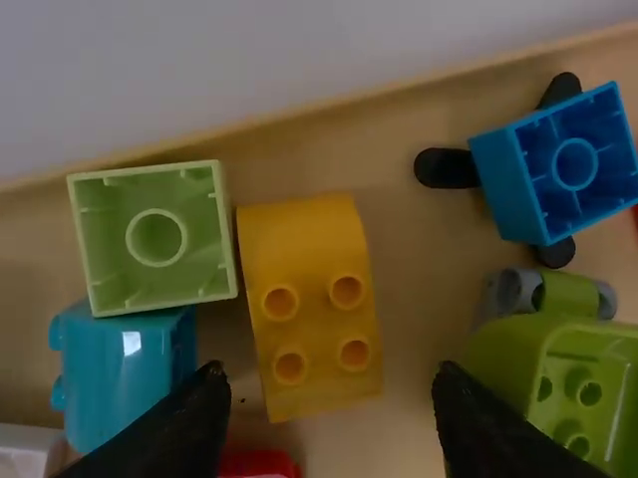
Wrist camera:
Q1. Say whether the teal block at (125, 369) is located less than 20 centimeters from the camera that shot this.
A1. Yes.

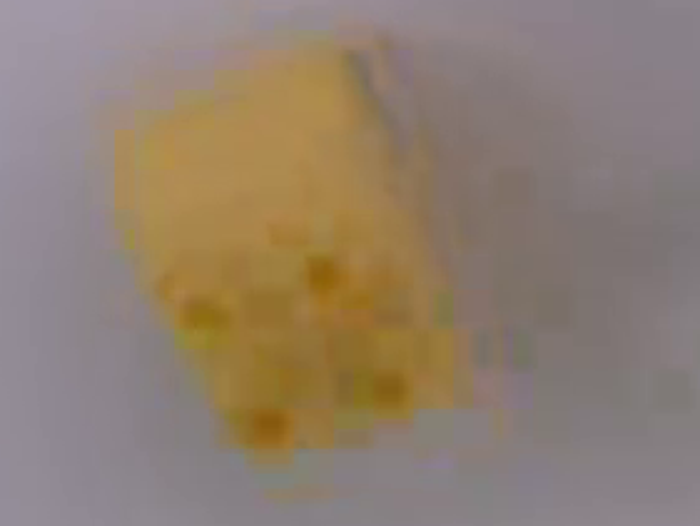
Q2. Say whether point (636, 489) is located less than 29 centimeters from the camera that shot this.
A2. Yes.

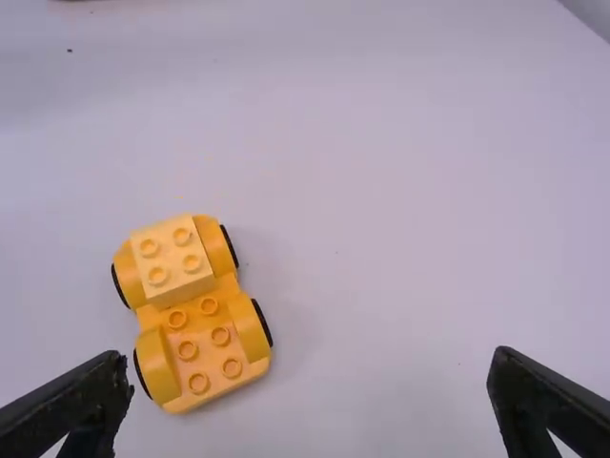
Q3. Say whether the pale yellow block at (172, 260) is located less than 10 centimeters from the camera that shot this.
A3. No.

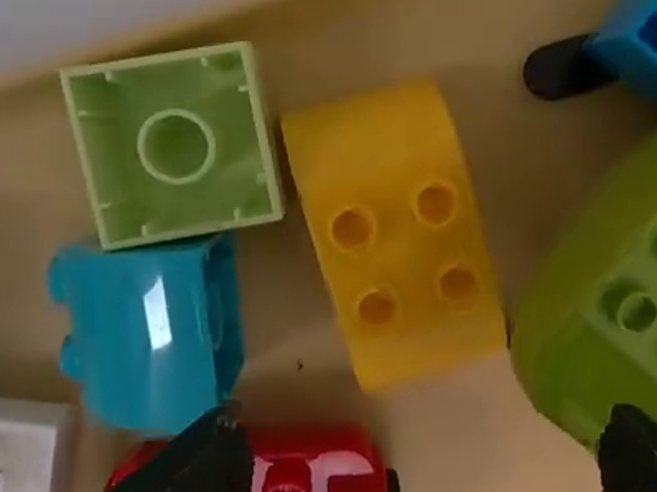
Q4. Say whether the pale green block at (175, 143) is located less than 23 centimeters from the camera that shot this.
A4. Yes.

